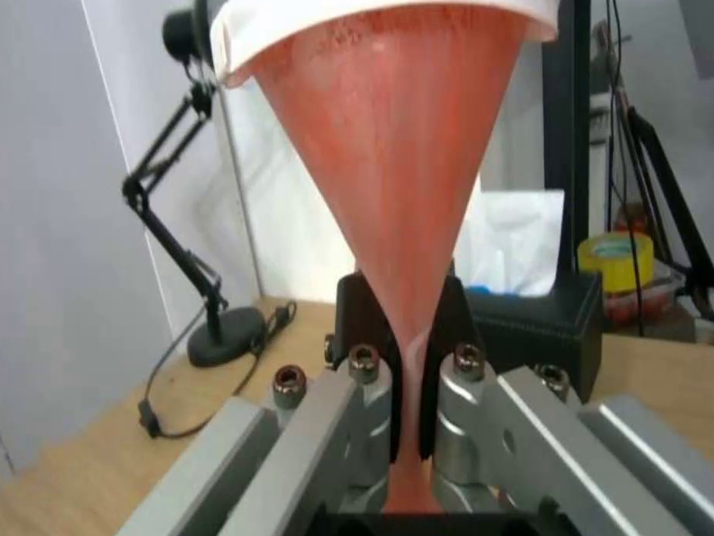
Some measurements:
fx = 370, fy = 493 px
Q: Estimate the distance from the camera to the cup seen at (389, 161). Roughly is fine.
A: 0.09 metres.
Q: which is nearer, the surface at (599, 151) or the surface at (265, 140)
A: The surface at (265, 140).
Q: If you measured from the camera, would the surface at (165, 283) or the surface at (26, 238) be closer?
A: The surface at (26, 238).
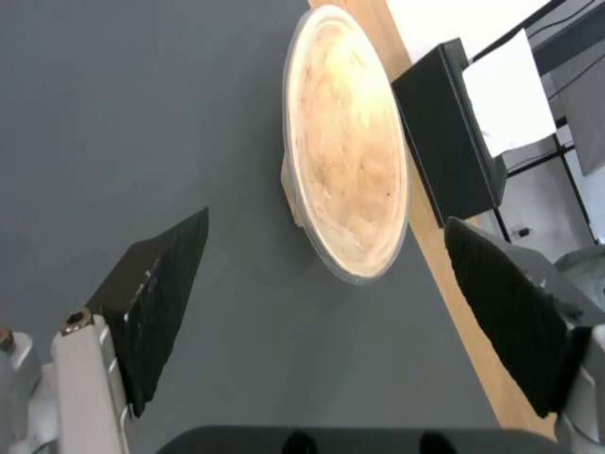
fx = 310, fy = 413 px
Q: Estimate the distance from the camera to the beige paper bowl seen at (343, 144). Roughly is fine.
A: 0.32 metres.
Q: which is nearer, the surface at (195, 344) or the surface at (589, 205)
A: The surface at (195, 344).
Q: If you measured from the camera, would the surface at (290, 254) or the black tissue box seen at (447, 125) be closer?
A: The surface at (290, 254).
